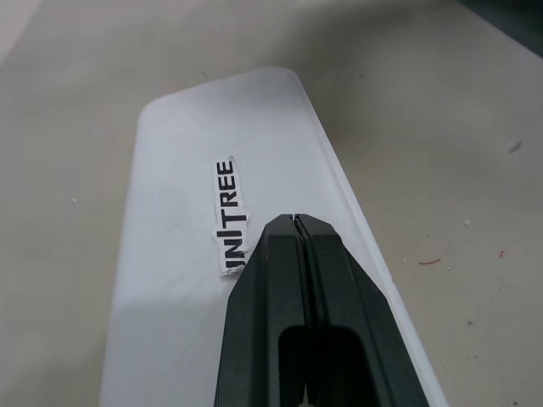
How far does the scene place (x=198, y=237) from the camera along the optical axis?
0.109m

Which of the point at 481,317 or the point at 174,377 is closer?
the point at 174,377

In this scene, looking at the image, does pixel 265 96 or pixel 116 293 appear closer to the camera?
pixel 116 293

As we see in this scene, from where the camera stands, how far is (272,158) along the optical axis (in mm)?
121

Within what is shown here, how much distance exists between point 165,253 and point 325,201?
55 millimetres

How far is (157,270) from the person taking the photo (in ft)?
0.351

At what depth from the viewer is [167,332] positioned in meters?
0.094

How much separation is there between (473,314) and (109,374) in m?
0.120

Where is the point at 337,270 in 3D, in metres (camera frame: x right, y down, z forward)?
(0.013, 0.013, 0.067)

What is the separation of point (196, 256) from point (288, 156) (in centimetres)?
4.8

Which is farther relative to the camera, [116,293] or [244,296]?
[116,293]

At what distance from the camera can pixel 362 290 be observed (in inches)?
2.60

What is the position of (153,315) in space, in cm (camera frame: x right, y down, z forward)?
(-3.5, 3.3, 9.9)

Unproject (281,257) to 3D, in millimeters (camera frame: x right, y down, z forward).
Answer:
(2, 11, 67)

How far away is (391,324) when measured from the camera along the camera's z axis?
0.061 meters

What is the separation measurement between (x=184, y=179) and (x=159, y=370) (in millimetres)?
66

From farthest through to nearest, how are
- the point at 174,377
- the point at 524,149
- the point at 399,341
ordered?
the point at 524,149 → the point at 174,377 → the point at 399,341

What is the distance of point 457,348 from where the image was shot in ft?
0.366

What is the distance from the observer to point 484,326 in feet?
0.376

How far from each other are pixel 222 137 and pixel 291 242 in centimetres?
7.4

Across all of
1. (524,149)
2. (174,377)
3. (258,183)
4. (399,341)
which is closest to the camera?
(399,341)

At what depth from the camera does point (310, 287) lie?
65mm

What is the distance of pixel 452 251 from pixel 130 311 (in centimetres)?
11.8
